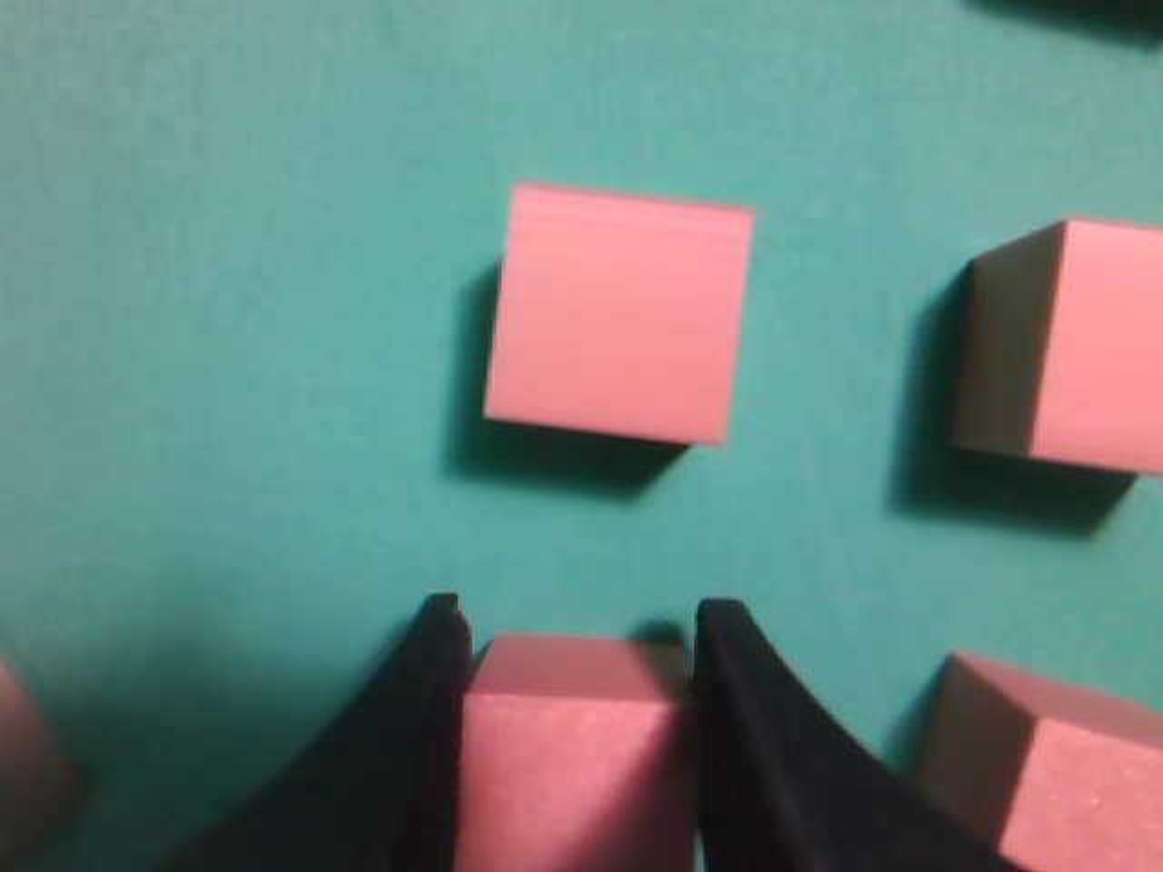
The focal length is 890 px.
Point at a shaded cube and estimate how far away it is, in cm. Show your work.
Pixel: (1063, 327)
Opposite edges: (1057, 459), (1084, 221)
Size in pixels = √((1084 - 1057)² + (459 - 221)²) = 240 px
Real size ≈ 3.0 cm
Distance from the camera = focal length × real size / size in pixels = 890 × 3.0 / 240 = 11.1 cm
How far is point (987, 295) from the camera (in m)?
0.13
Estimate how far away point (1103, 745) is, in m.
0.11
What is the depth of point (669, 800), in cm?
10.2
